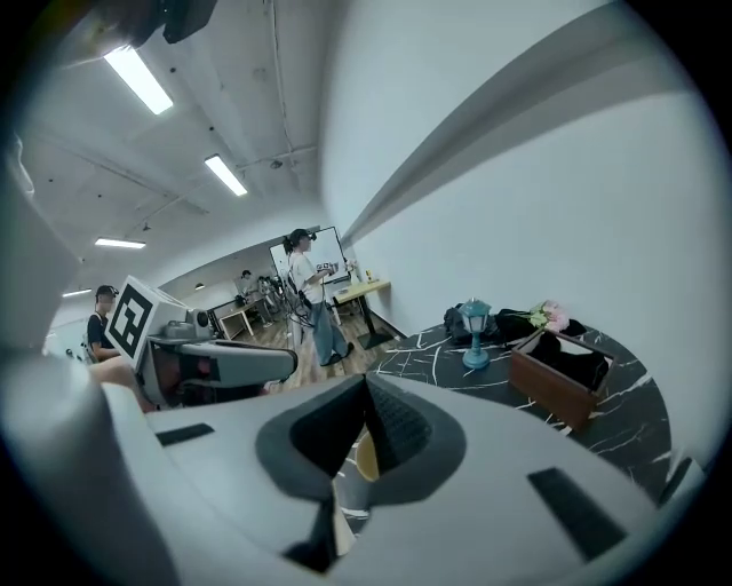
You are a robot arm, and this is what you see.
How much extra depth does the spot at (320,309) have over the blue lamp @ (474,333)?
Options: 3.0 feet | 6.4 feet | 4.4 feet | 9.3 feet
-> 4.4 feet
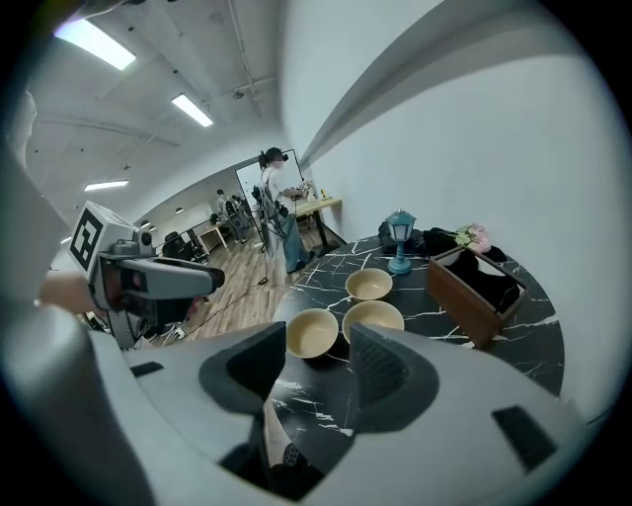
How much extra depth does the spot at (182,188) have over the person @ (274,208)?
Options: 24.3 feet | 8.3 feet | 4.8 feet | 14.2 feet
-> 4.8 feet
